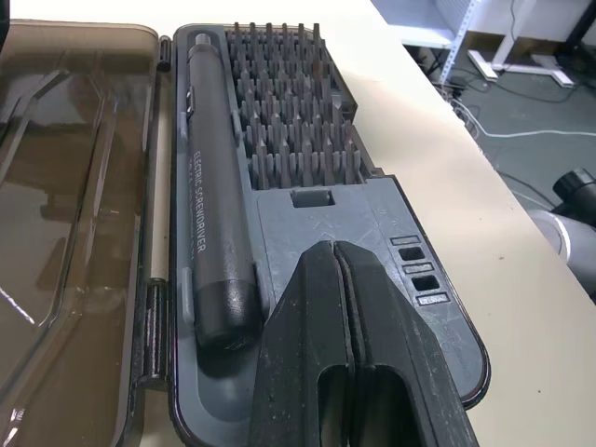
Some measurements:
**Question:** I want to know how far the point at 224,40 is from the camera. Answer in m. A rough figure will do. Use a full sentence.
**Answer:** From where the picture was taken, the point at 224,40 is about 0.19 metres away.

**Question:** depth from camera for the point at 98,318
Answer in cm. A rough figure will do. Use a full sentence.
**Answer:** Looking through the camera, the point at 98,318 is about 10 centimetres away.

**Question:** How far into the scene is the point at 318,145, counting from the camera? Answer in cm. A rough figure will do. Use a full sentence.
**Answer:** The distance between the lens and the point at 318,145 is 15 centimetres.

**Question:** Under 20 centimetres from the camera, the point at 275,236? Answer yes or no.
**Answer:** yes

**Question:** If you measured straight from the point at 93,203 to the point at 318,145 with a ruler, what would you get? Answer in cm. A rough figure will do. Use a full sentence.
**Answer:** The point at 93,203 and the point at 318,145 sit about 8 centimetres from each other.

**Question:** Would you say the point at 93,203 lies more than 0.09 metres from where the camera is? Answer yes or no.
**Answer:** yes

